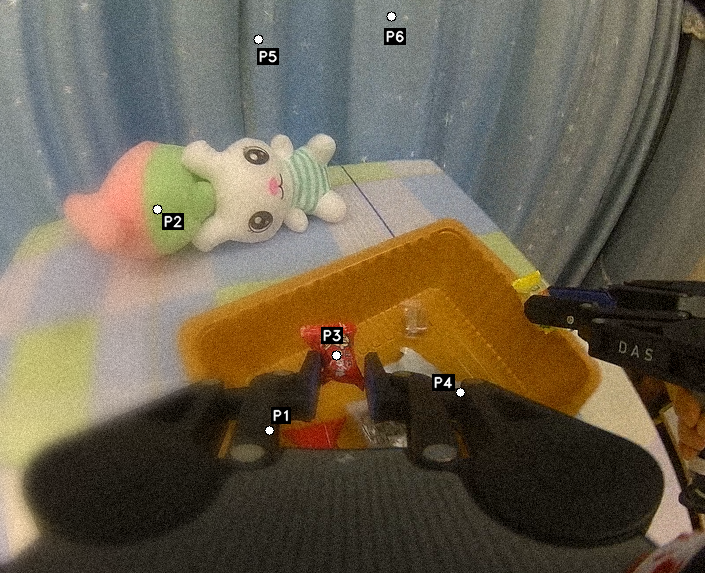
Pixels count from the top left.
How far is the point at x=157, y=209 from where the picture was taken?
Roughly 29.4 centimeters
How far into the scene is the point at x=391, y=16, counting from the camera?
Roughly 41.1 centimeters
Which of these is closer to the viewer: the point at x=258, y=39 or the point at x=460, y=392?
The point at x=460, y=392
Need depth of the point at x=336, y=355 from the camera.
Roughly 15.1 centimeters
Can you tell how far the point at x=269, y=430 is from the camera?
Roughly 6.9 centimeters
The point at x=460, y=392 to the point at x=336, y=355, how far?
Roughly 7.0 centimeters
